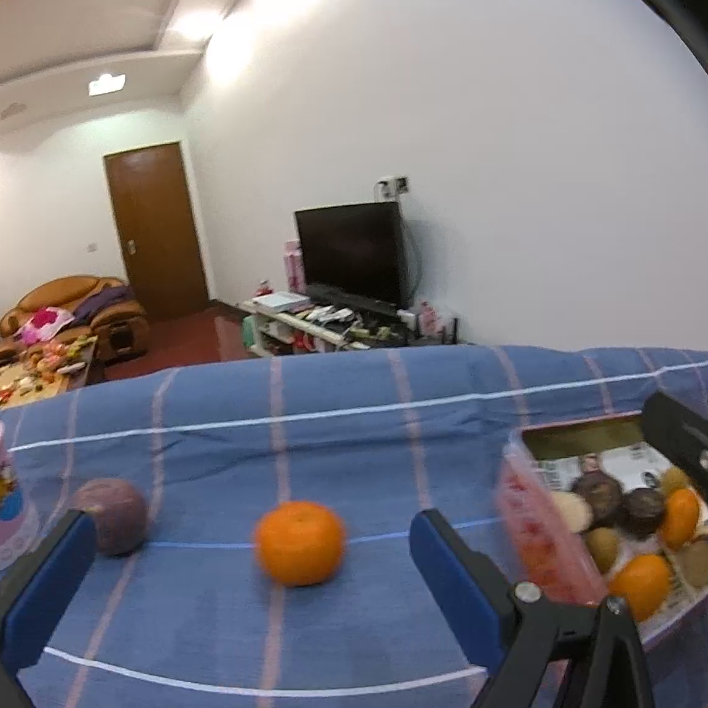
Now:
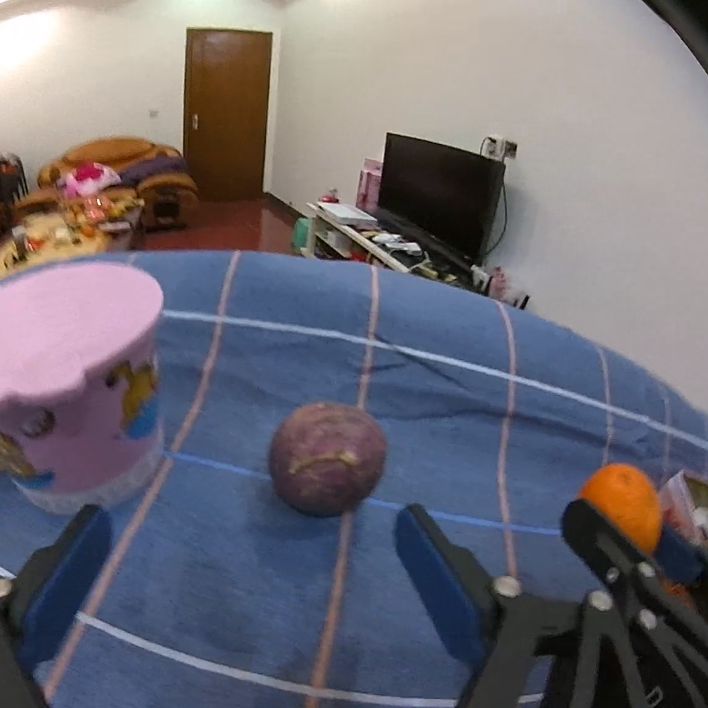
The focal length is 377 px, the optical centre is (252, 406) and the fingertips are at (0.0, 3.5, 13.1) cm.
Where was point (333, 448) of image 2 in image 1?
[86, 505]
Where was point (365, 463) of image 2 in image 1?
[109, 510]
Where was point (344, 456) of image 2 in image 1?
[93, 508]
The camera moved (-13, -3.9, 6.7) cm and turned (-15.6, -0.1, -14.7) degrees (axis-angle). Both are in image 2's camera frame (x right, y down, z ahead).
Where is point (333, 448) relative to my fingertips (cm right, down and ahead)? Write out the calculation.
Same point in image 1: (86, 505)
Lens distortion: too large to triangulate
Estimated depth ≈ 13.7 cm
Right of the camera = (x − centre x) × depth ÷ focal length = (333 − 252) × 13.7 ÷ 377 = 2.9 cm
Down from the camera = (y − centre y) × depth ÷ focal length = (448 − 406) × 13.7 ÷ 377 = 1.5 cm
Offset = (right, down, depth) − fingertips = (2.9, 1.5, 13.7) − (0.0, 3.5, 13.1) = (2.9, -2.0, 0.6) cm
Between the fingers? maybe
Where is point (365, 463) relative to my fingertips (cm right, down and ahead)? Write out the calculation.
Same point in image 1: (109, 510)
Lens distortion: too large to triangulate
Estimated depth ≈ 13.7 cm
Right of the camera ≈ 4.3 cm
Down from the camera ≈ 2.2 cm
Offset = (right, down, depth) − fingertips = (4.3, 2.2, 13.7) − (0.0, 3.5, 13.1) = (4.3, -1.3, 0.6) cm
Between the fingers? maybe
